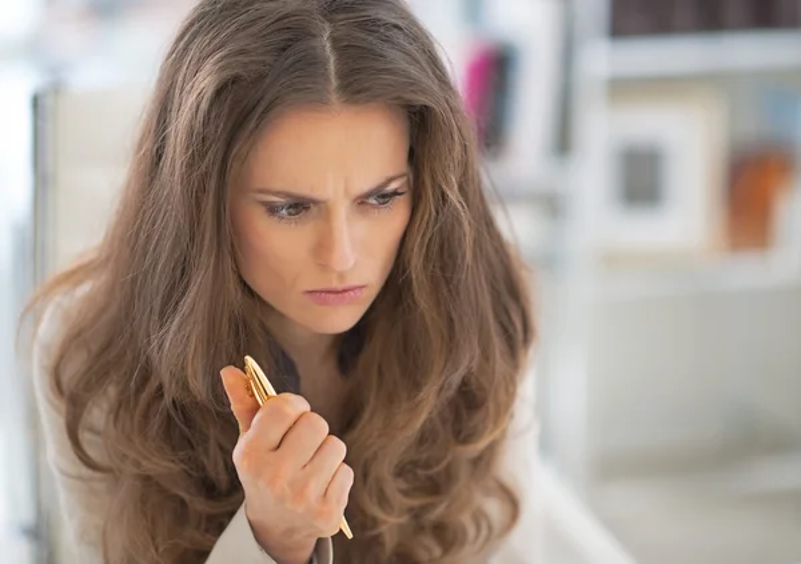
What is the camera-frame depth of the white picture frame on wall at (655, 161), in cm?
258.4
